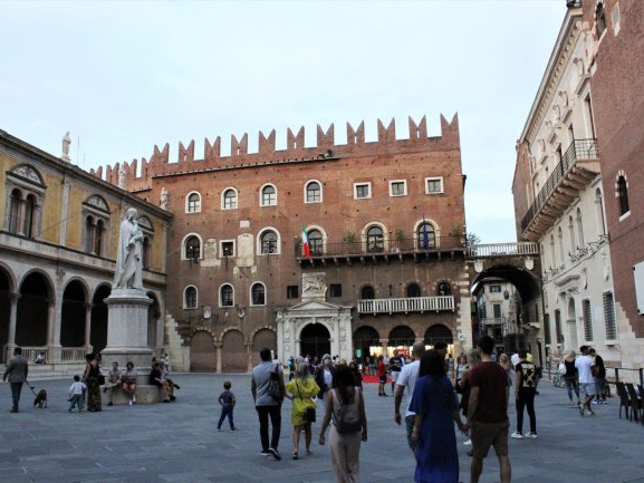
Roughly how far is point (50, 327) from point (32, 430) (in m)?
16.5

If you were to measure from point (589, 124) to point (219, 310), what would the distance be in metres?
22.3

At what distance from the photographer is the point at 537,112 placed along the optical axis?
2671 cm

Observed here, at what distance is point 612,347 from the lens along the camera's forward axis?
18.5 meters

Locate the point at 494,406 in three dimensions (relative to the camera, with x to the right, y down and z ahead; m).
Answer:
(1.66, 1.58, 5.58)

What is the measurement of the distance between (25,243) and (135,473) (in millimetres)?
20541

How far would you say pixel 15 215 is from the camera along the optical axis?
24.5 meters

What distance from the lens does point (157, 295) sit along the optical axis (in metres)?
34.4

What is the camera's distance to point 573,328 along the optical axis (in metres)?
23.3

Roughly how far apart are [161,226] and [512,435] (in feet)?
95.2

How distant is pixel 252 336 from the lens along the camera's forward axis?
33.1 m

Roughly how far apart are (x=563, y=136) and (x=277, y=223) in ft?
55.4

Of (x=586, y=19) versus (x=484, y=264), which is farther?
(x=484, y=264)

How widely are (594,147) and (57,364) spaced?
22.7 meters

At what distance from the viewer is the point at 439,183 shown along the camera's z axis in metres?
32.8

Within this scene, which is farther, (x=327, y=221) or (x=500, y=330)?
(x=500, y=330)

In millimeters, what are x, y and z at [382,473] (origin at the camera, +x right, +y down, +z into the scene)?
(716, 2760, 6913)

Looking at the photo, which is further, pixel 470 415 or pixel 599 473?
pixel 599 473

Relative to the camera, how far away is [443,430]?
4.76 meters

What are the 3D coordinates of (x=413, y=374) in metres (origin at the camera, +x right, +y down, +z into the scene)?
(1.07, 1.55, 6.79)

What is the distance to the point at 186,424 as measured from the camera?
36.6 feet

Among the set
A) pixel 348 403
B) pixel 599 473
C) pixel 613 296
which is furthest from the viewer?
pixel 613 296

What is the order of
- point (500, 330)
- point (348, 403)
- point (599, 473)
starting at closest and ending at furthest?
point (348, 403) < point (599, 473) < point (500, 330)
